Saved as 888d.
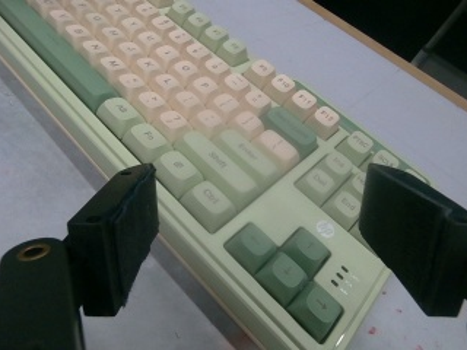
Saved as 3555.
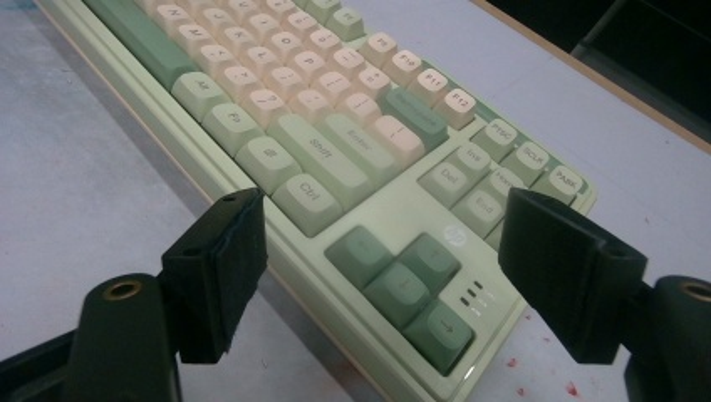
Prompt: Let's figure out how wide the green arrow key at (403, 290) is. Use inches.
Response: 0.7 inches

